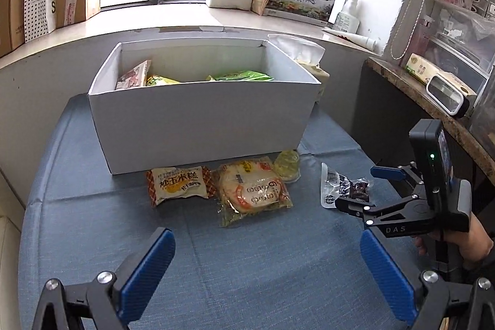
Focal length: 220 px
If the frame were rotated by two half-turns, where would the yellow jelly cup at (x=288, y=164) sit relative to the orange-and-white cake pack at (x=177, y=184), left or right? -> Right
After a quarter turn counterclockwise, is the yellow jelly cup at (x=288, y=164) below or above the orange-and-white cake pack at (x=177, y=184)? -> Above
